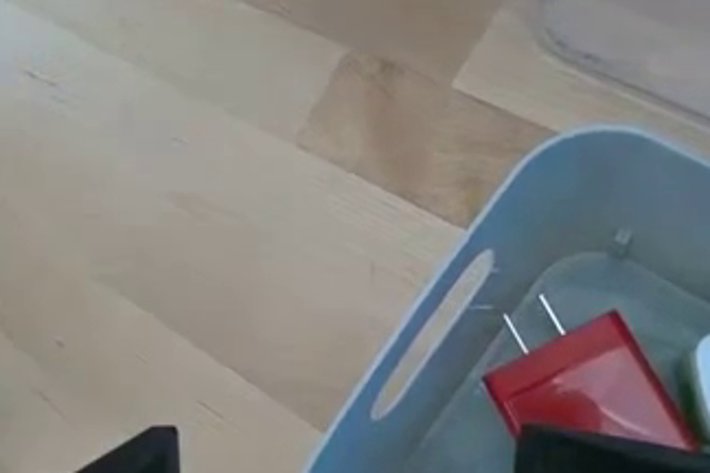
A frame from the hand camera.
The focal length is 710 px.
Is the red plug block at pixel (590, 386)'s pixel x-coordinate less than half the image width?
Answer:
No
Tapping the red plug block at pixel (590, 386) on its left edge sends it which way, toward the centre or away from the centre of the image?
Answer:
Away from the centre
